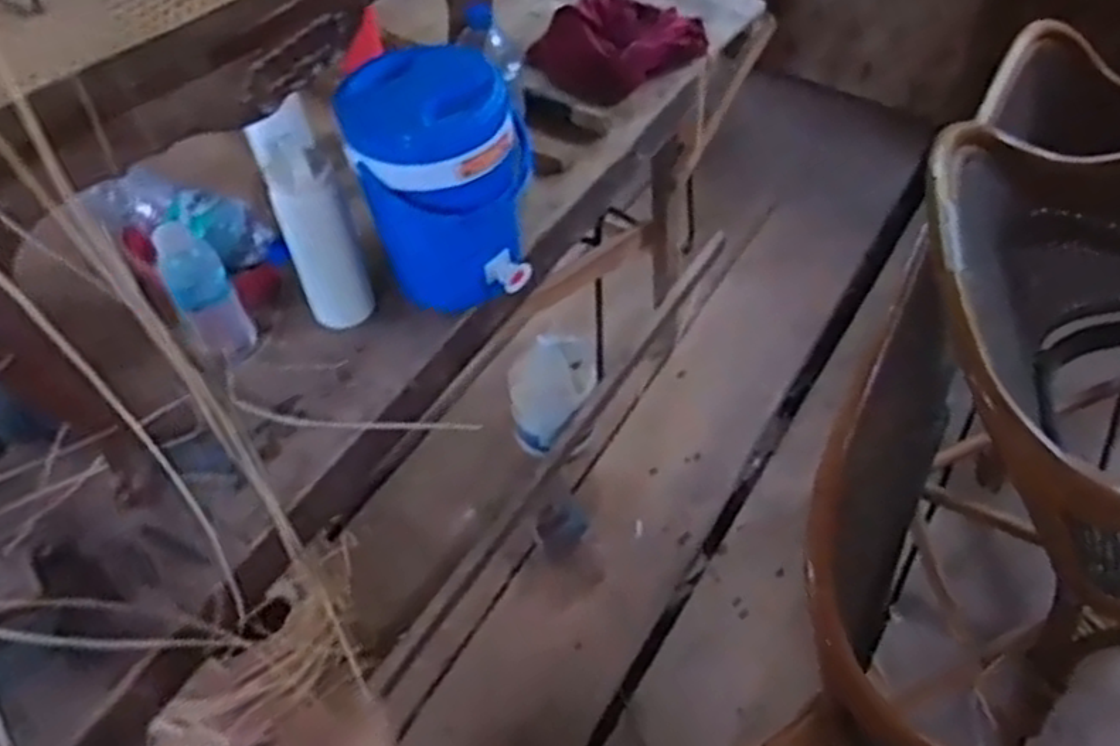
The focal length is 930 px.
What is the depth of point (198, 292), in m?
0.945
